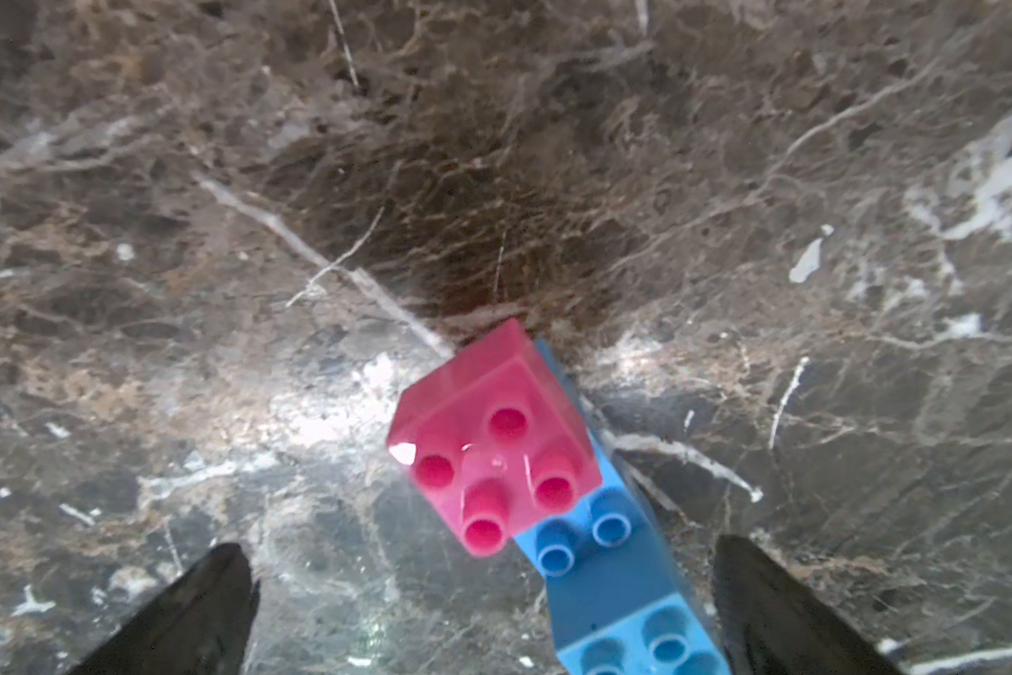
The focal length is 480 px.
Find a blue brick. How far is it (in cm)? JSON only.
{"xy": [629, 633], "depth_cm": 11.0}
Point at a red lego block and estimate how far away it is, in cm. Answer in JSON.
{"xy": [491, 446], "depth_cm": 9.1}
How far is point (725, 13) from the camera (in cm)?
10.4
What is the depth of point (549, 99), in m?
0.109
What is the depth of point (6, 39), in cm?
10.5
